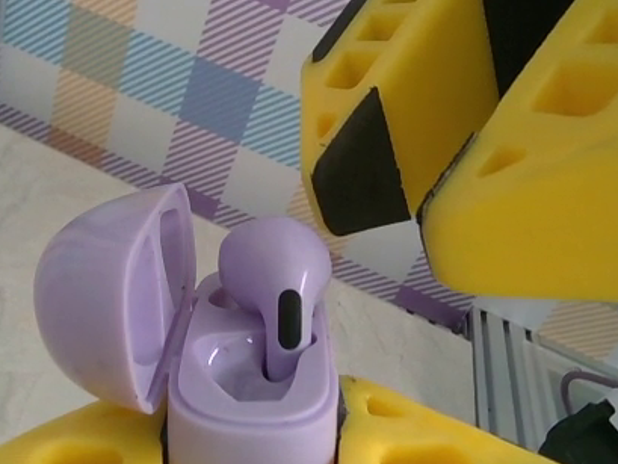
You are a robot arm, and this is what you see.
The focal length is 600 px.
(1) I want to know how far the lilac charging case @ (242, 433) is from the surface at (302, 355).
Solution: 1.6 centimeters
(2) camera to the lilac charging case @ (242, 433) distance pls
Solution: 6.1 centimeters
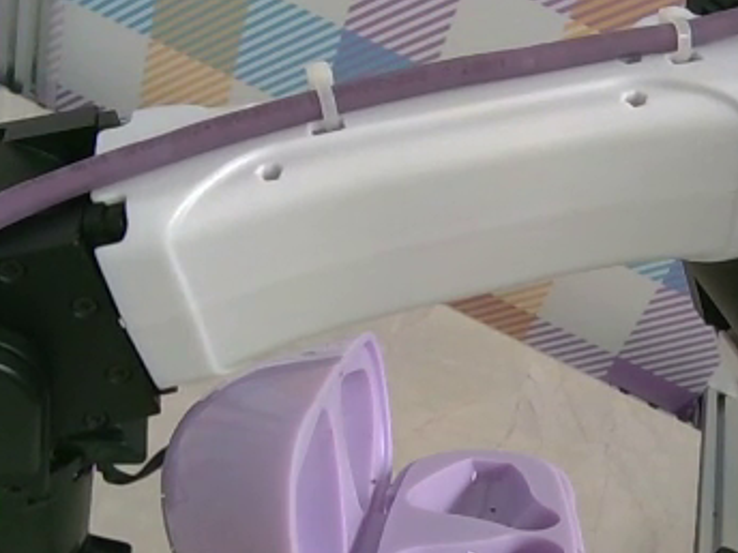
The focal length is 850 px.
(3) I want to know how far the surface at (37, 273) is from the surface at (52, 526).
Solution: 10.2 centimeters
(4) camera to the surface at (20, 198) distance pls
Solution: 20.2 centimeters
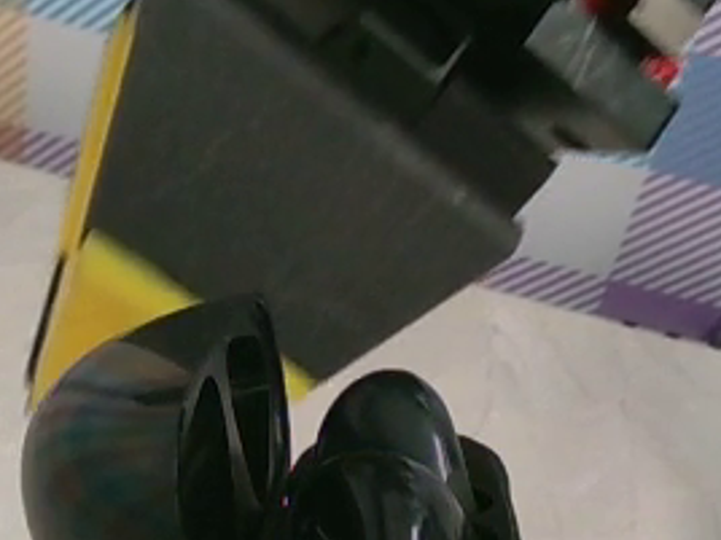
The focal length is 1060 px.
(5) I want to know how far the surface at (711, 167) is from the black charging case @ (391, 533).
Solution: 67.2 centimeters
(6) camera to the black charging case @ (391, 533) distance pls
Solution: 7.0 centimeters
